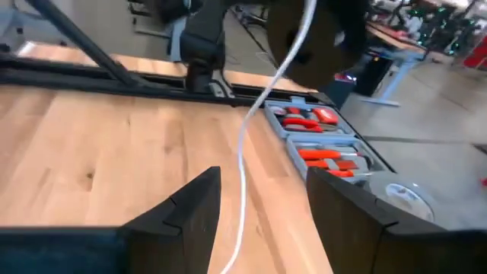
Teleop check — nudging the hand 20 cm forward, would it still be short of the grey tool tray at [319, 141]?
yep

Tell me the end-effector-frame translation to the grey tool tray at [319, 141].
right by 15.4 cm, down by 14.1 cm, forward by 38.8 cm

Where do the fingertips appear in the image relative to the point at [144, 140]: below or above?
below

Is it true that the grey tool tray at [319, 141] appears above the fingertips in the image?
yep

